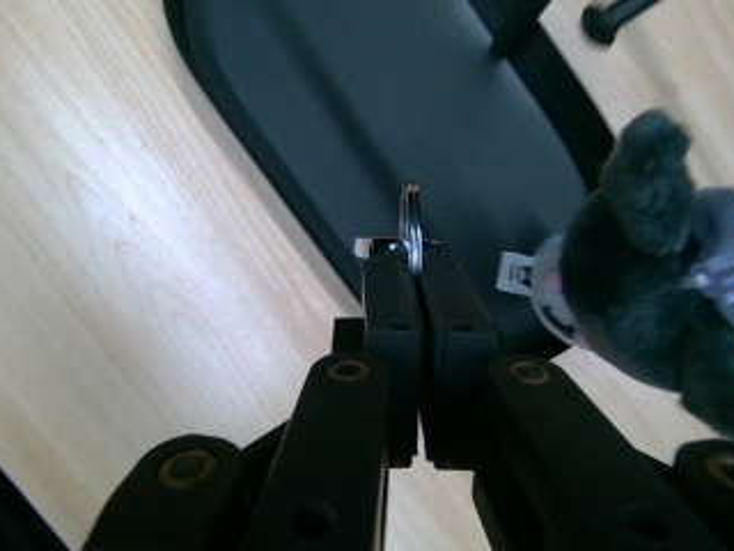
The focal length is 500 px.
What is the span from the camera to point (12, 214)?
278mm

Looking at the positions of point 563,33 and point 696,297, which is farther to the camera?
point 563,33

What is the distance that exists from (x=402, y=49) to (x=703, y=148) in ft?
0.587

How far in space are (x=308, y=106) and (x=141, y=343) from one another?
0.537 ft

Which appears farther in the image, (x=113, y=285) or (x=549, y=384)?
(x=113, y=285)

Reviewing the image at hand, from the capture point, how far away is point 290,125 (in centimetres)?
27.4

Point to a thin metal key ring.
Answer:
(411, 226)

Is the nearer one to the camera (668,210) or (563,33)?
(668,210)

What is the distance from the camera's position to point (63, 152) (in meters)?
0.276

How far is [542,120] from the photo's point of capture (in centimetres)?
27.3

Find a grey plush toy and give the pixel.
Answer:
[641, 265]

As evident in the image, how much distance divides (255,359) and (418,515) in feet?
0.440

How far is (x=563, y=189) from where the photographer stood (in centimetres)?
27.7

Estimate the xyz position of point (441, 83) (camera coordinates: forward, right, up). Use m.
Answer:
(0.272, 0.041, 0.105)

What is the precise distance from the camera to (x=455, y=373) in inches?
3.16

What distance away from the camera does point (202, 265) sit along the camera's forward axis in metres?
0.282

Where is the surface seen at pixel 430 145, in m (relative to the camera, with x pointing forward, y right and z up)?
(0.275, 0.035, 0.071)

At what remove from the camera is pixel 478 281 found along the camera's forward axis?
28.2 centimetres

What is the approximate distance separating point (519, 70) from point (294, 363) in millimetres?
206
